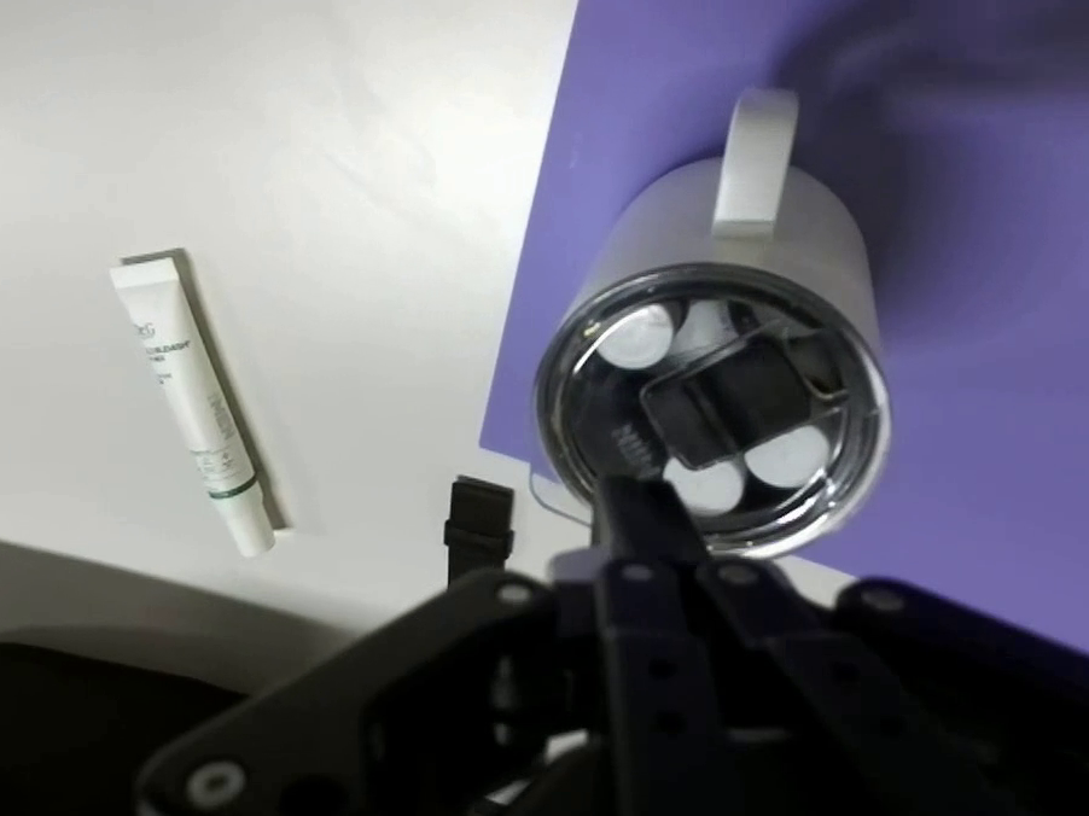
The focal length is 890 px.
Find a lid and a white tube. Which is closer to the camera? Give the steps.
Lid: pixel (729, 408), depth ≈ 21.6 cm
White tube: pixel (150, 291), depth ≈ 36.8 cm
Comparison: 21.6 < 36.8
Answer: lid
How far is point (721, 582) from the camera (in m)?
0.13
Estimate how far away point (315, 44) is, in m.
0.30
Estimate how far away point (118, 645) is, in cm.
53.1
